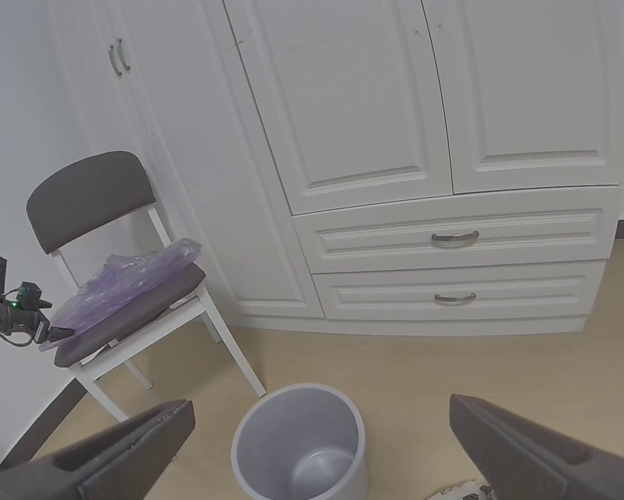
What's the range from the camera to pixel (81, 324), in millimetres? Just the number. 460
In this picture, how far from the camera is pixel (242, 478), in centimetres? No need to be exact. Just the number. 35
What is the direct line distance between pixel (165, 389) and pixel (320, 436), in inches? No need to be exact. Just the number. 26
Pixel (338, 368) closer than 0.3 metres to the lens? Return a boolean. False
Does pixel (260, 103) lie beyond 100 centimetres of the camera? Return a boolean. False
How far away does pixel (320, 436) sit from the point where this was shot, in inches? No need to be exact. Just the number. 21
